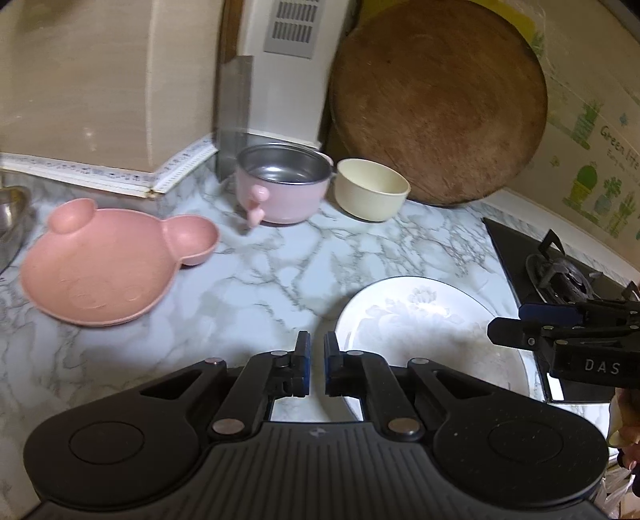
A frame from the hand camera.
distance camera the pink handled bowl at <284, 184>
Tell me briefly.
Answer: 0.321 metres, roughly.
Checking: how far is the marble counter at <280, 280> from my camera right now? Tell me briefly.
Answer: 0.313 metres, roughly.
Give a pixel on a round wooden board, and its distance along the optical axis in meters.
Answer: <440, 104>, 0.391 metres
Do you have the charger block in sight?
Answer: No.
